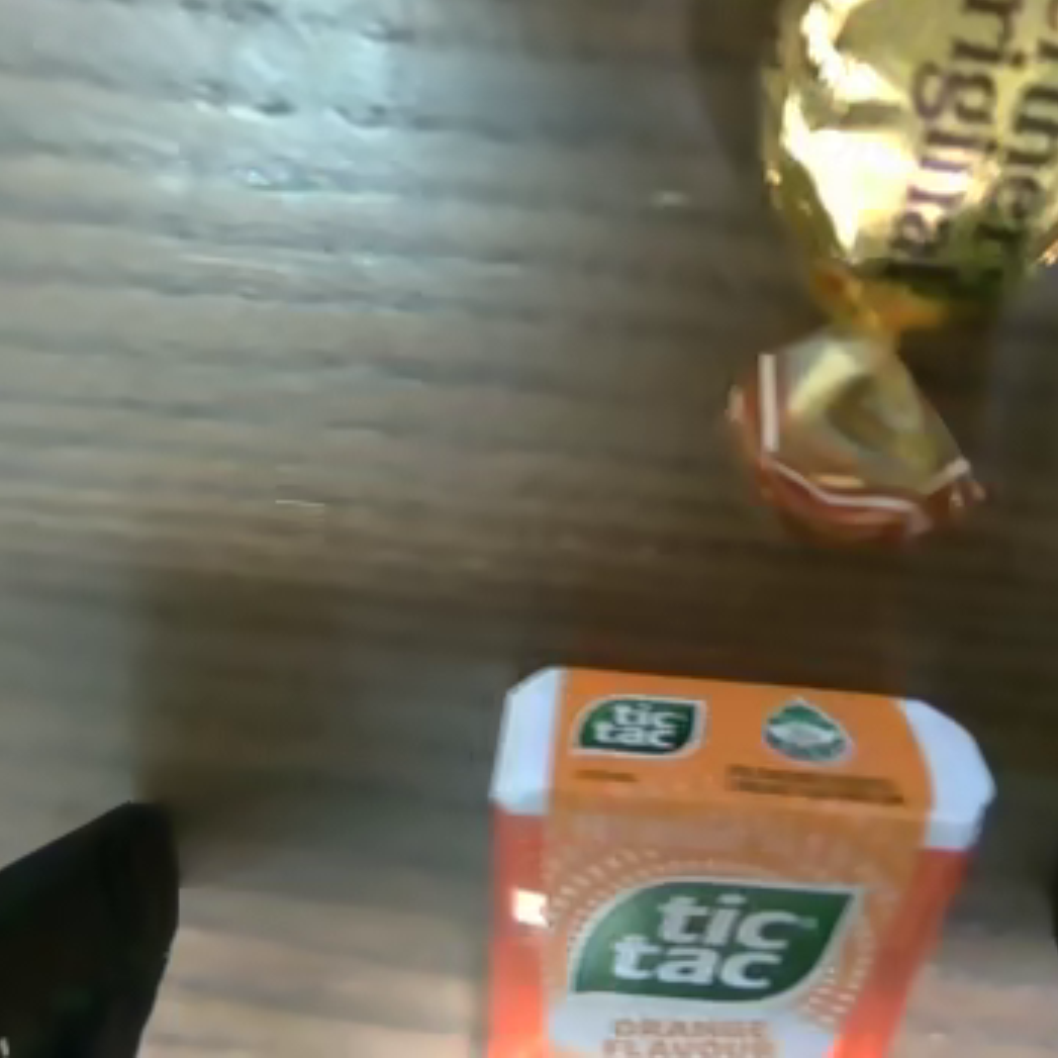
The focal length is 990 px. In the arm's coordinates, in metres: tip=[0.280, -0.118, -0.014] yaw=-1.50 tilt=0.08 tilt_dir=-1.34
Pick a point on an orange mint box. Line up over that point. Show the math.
Orange mint box: pixel (738, 850)
Going straight down, the gripper lands at: (596, 878)
Gap right in the image ≈ 0.011 m
Gap up in the image ≈ 0.017 m
Image right, in the arm's axes = (cos(yaw), sin(yaw)) = (cos(-1.50), sin(-1.50)) = (0.071, -0.997)
Image up, in the arm's axes = (-sin(yaw), cos(yaw)) = (0.997, 0.071)
Move = gap right · image right + gap up · image up = 0.011 · (0.071, -0.997) + 0.017 · (0.997, 0.071) = (0.018, -0.010) m
Target = tip + move = (0.280, -0.118) + (0.018, -0.010) = (0.298, -0.128) m
Length of the move = √(0.018² + (-0.010)²) = 0.021 m
Already lined up (within 0.02 m)? 0.021 ≥ 0.02, so no
